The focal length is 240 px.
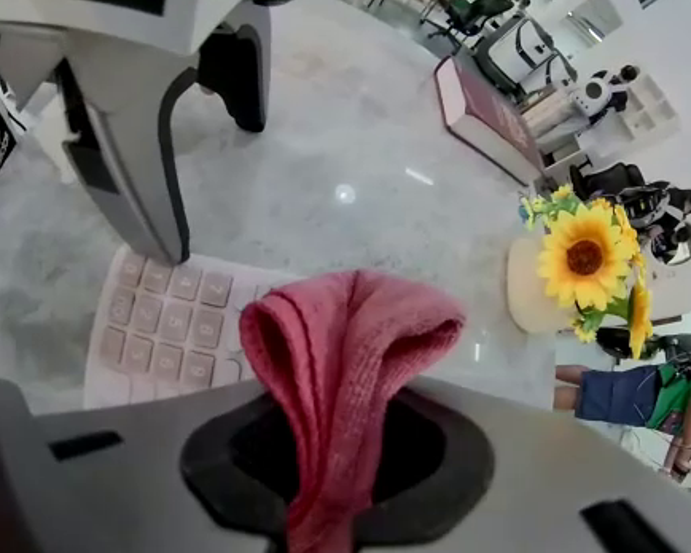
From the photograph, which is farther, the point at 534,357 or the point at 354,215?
the point at 534,357

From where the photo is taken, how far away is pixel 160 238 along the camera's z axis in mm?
86

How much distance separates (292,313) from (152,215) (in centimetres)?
6.5

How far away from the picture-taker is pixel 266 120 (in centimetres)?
17.2

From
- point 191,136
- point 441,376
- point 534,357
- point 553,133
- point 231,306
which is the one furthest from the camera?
point 553,133

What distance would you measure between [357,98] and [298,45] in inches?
3.96

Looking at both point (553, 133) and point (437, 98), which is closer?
point (437, 98)

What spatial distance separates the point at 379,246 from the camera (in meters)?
0.197

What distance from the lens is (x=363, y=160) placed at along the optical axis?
0.207m

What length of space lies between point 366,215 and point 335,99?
0.133 metres

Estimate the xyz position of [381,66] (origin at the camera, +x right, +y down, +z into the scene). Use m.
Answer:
(0.050, -0.285, 0.255)

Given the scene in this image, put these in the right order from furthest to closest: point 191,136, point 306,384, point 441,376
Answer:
1. point 441,376
2. point 191,136
3. point 306,384

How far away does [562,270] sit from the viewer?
18.7 cm

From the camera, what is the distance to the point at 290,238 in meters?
0.166

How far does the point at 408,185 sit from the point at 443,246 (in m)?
0.071

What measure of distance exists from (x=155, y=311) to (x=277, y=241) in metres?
0.088

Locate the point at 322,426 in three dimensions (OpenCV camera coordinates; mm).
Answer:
(-8, 52, 77)

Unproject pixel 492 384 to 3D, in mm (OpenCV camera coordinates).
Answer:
(161, 122, 233)

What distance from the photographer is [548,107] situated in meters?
2.056

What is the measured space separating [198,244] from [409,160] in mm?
217

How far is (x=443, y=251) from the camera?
23.0cm

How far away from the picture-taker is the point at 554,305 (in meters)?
0.214
